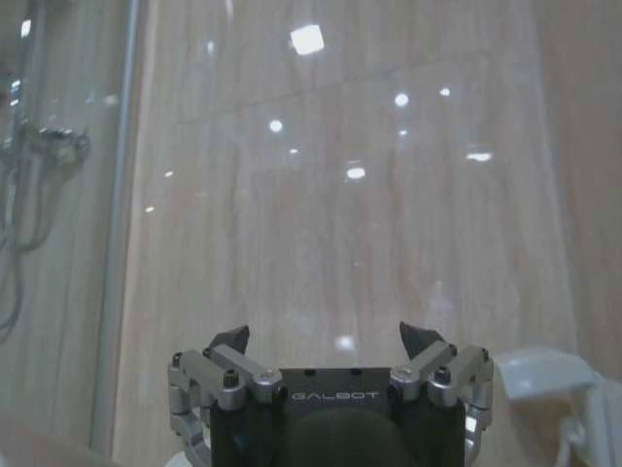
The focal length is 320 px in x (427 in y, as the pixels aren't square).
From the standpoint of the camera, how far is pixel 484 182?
1.819ft

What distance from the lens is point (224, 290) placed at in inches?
26.36

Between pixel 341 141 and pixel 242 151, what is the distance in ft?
0.76

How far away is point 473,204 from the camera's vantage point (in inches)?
21.78

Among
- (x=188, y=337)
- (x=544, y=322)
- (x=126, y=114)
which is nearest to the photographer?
(x=544, y=322)

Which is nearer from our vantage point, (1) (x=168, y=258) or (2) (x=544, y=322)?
(2) (x=544, y=322)

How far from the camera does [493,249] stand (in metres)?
0.53

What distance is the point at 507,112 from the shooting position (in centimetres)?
56.0

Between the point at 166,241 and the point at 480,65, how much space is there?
73.0 centimetres

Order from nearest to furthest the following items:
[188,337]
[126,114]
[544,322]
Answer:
1. [544,322]
2. [188,337]
3. [126,114]

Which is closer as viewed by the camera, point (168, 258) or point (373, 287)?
point (373, 287)

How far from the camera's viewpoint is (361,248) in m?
0.60

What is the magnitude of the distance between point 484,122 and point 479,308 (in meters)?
0.26

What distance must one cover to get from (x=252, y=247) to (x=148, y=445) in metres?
0.39

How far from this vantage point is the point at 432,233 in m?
0.56

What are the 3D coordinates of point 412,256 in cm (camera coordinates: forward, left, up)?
(56.9, -17.6, -2.2)

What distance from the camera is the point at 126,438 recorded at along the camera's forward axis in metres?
0.67

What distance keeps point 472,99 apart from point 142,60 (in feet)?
2.80

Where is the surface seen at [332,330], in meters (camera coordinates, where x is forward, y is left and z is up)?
(0.592, -0.031, -0.128)

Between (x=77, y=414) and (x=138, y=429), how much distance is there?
0.17m

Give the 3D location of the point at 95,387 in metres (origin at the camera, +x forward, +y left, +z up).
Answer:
(0.712, 0.515, -0.257)

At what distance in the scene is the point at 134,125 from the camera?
824 millimetres
